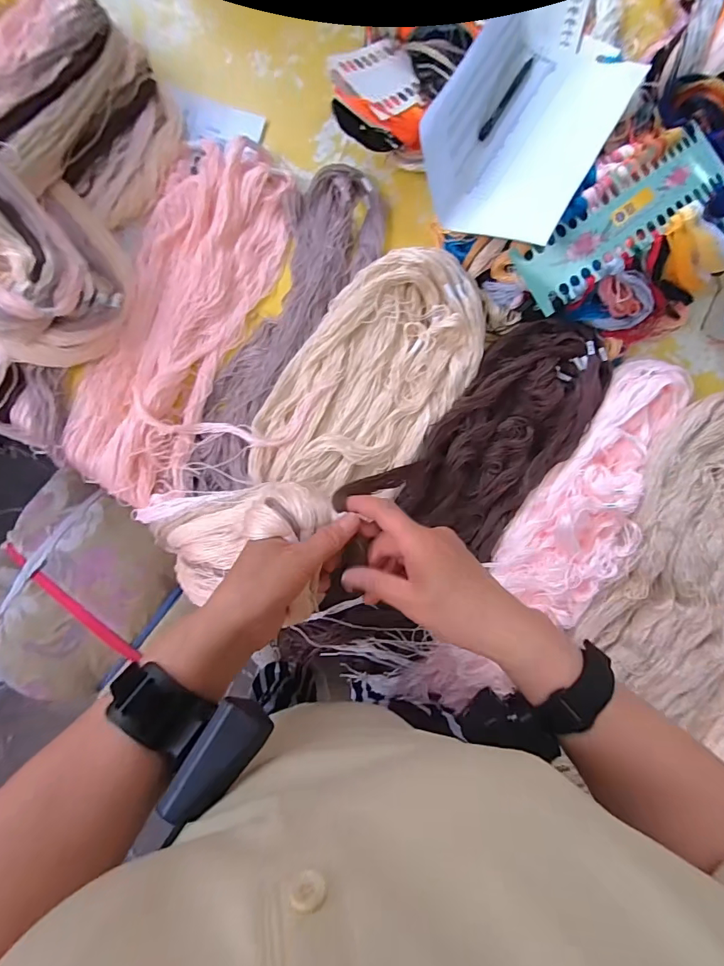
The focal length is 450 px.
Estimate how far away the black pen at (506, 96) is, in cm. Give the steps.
Edges: (533, 58), (478, 141)
True span parallel to the image plane ~ 11.5 cm
Span in the image = sqrt((533 - 478)**2 + (141 - 58)**2) = 100 px
Depth = focal length * true span / span in the image = 450 * 11.5 / 100 = 51.8 cm
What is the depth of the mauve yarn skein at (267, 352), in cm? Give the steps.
Edges: (364, 174), (218, 490)
True span parallel to the image plane ~ 38.6 cm
Span in the image = sqrt((364 - 218)**2 + (490 - 174)**2) = 348 px
Depth = focal length * true span / span in the image = 450 * 38.6 / 348 = 49.9 cm
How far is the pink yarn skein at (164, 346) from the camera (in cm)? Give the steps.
Edges: (260, 148), (108, 493)
True span parallel to the image plane ~ 40.8 cm
Span in the image = sqrt((260 - 108)**2 + (493 - 148)**2) = 377 px
Depth = focal length * true span / span in the image = 450 * 40.8 / 377 = 48.7 cm
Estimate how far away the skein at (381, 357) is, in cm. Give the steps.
Edges: (442, 249), (267, 482)
True span parallel to the image plane ~ 32.1 cm
Span in the image = sqrt((442 - 267)**2 + (482 - 249)**2) = 291 px
Depth = focal length * true span / span in the image = 450 * 32.1 / 291 = 49.6 cm
